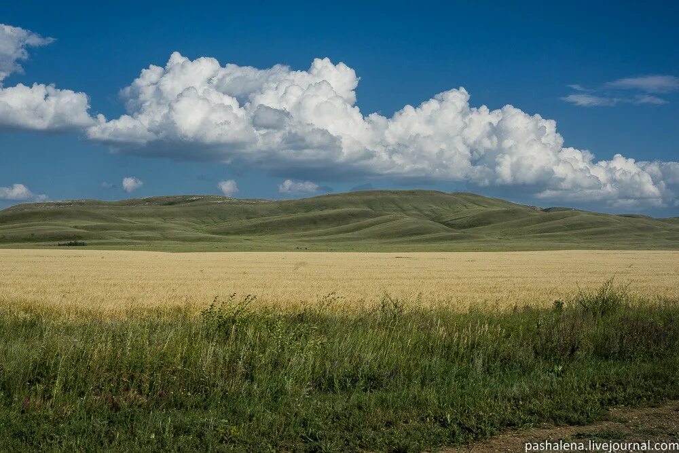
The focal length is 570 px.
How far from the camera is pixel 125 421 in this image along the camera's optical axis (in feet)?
26.2

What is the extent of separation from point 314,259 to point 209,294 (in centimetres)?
4730

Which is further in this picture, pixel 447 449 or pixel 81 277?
pixel 81 277

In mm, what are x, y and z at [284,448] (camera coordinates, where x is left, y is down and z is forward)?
(696, 2829, 7242)

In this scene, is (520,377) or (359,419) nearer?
(359,419)

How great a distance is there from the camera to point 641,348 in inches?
493

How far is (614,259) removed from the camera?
2736 inches

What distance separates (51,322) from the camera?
1363 cm

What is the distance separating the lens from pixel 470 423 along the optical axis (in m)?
7.92

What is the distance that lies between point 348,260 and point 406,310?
170 feet

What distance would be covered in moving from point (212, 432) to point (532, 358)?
7.03 meters

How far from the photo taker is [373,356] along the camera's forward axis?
10812 mm

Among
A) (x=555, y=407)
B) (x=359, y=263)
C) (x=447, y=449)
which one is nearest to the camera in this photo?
(x=447, y=449)

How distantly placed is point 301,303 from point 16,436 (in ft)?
44.4

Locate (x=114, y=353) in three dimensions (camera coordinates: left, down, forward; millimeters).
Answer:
(3910, 2206, 9875)

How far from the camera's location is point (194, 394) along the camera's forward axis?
9141 mm

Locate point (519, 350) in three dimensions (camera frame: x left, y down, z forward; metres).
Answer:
(-3.80, 2.60, 11.98)

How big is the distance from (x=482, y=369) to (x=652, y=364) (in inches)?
138

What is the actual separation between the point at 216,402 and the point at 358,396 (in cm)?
222

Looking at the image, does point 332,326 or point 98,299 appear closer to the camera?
point 332,326

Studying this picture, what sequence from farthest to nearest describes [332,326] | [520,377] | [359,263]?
[359,263]
[332,326]
[520,377]

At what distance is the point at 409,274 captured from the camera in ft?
142

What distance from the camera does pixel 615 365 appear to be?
11.4m
